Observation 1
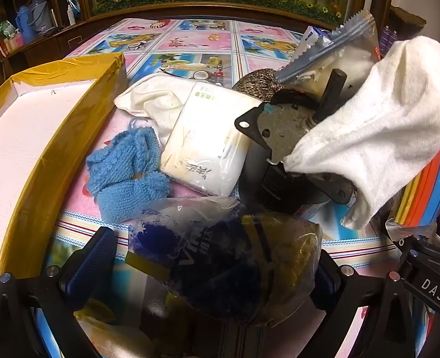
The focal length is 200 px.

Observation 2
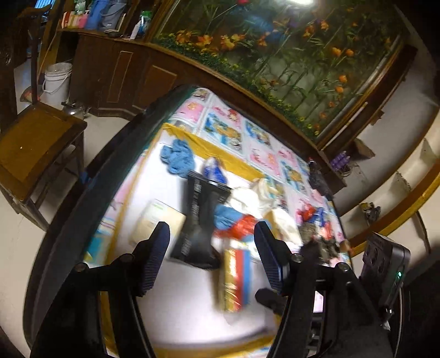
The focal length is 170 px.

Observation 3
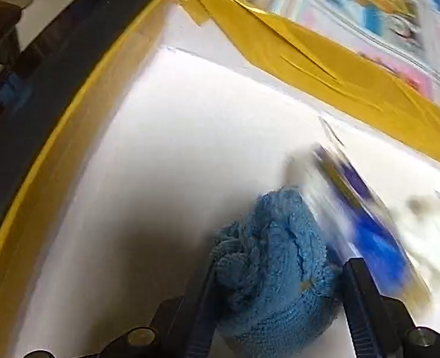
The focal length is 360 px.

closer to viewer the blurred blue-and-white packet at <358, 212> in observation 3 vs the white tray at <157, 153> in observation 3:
The blurred blue-and-white packet
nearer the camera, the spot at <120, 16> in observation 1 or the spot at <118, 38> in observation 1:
The spot at <118, 38> in observation 1
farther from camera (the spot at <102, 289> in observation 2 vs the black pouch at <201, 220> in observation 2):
The black pouch at <201, 220> in observation 2
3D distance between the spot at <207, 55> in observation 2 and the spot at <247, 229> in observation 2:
127.9 centimeters
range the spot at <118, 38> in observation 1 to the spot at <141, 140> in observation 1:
39.5 centimeters
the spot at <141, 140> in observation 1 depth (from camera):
10.0 centimeters
